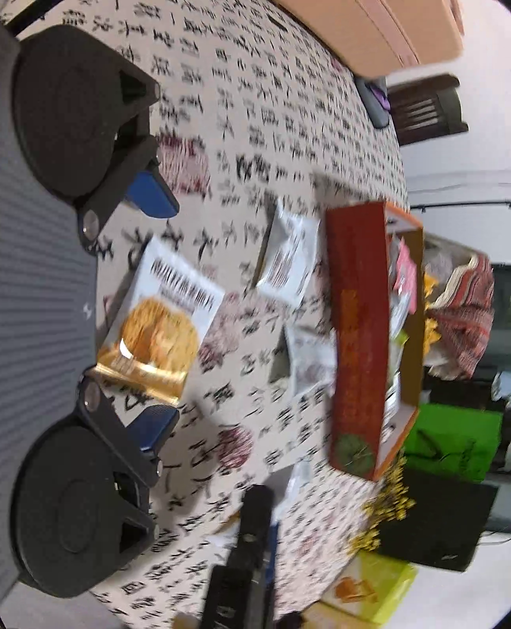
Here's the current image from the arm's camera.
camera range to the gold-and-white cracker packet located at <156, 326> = 6 inches
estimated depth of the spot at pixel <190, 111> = 7 inches
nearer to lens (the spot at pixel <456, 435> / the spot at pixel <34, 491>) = the spot at pixel <34, 491>
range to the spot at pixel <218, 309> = 8 inches
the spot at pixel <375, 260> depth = 11 inches
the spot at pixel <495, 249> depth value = 51 inches
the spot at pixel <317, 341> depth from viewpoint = 10 inches
